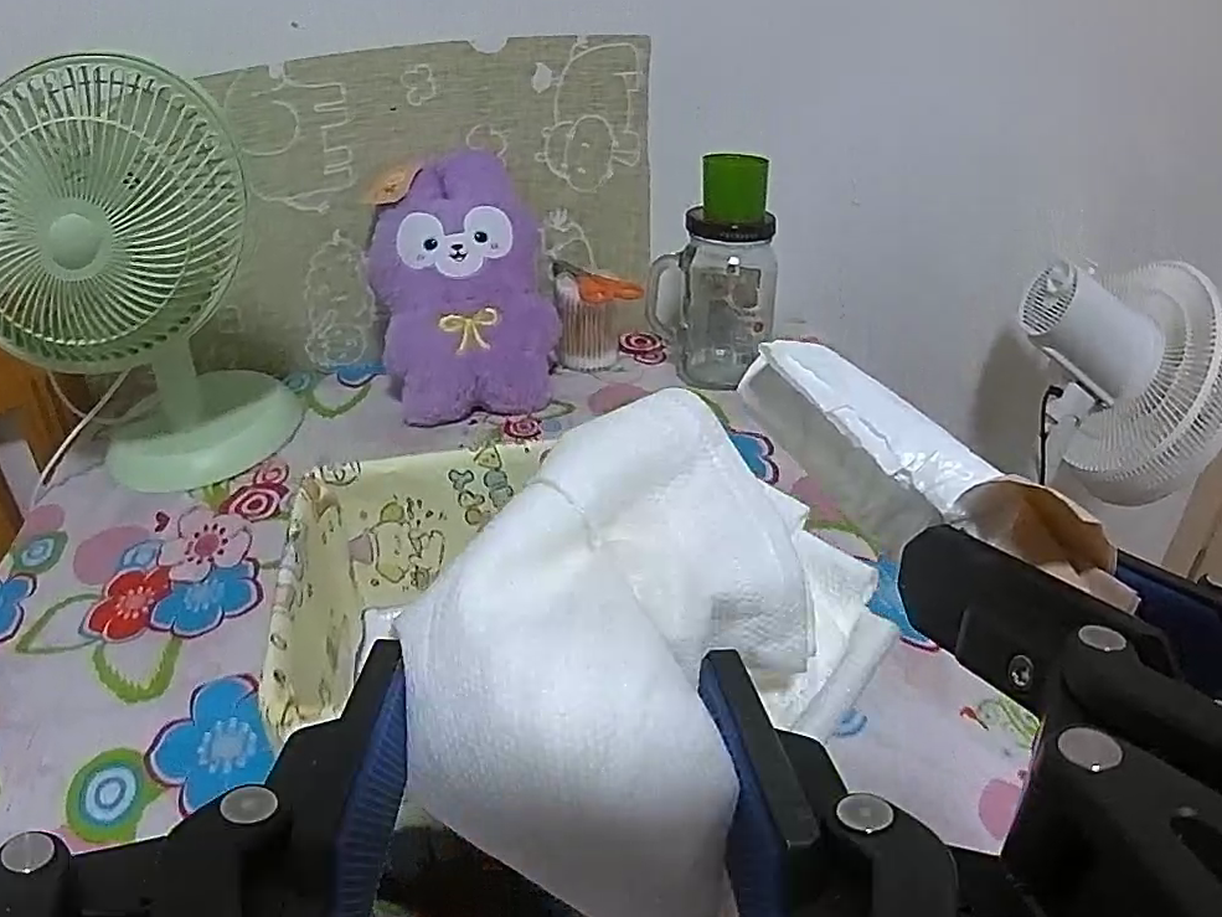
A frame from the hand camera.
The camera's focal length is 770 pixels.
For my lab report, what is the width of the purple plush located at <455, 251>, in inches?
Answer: 4.9
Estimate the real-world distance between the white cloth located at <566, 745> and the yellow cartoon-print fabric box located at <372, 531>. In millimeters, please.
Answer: 293
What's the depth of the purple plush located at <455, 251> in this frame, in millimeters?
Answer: 576
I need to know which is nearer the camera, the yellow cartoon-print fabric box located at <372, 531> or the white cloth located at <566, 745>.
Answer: white cloth
